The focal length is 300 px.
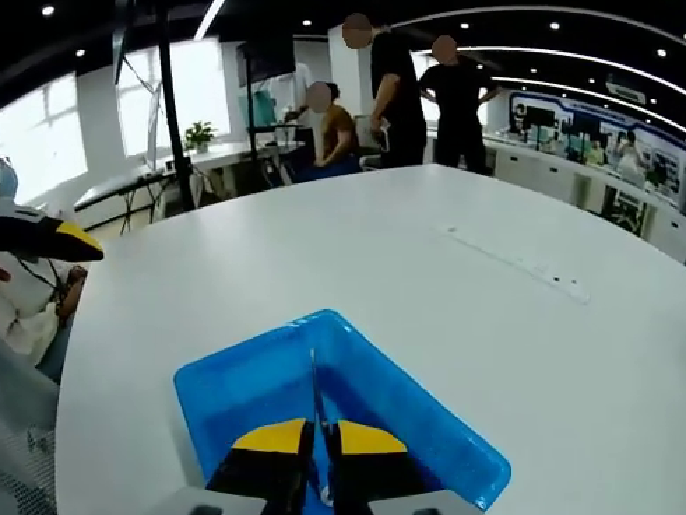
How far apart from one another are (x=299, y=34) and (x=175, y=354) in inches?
200.38

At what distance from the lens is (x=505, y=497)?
0.116 m

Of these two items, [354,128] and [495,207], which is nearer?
[495,207]

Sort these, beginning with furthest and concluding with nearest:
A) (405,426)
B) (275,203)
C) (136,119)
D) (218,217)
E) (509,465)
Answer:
(136,119) > (275,203) > (218,217) > (405,426) > (509,465)

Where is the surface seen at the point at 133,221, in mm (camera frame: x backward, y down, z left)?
(-3040, -504, 2631)

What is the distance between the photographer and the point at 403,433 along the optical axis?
0.156 m

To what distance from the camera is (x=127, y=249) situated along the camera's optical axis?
463mm

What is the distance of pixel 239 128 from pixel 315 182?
12.792 ft

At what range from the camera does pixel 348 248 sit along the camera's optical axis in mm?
423

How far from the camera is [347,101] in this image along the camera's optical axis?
354.0 cm

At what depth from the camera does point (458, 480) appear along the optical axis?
11.6 cm

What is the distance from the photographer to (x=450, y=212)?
569 mm

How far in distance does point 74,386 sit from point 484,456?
13.33 inches

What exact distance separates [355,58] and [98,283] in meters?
3.805

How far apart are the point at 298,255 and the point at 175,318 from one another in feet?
0.619

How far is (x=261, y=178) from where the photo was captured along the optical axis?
233.3 centimetres

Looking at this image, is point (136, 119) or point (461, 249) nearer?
point (461, 249)

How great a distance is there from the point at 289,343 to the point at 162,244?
1.364ft

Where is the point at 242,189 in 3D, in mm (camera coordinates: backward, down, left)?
(-2639, -655, 942)

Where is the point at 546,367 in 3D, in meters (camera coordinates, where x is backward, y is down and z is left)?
(-0.209, 0.095, -0.190)

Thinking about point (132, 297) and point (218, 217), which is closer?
point (132, 297)

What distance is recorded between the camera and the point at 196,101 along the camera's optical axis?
3.428m

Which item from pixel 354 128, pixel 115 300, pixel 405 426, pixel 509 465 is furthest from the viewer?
pixel 354 128
